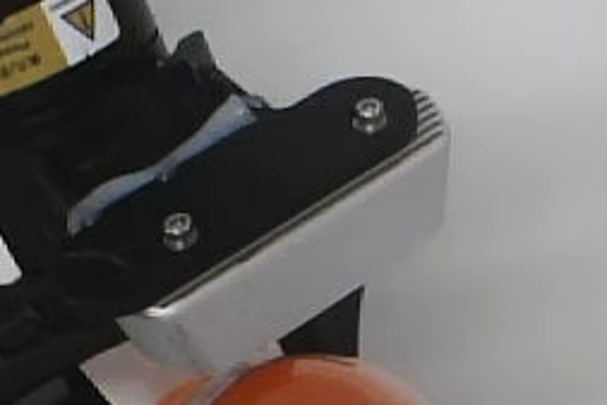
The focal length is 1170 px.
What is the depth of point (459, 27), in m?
0.444
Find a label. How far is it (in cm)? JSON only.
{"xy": [61, 32], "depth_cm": 25.5}
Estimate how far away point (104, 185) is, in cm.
23.4
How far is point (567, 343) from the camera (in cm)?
43.3
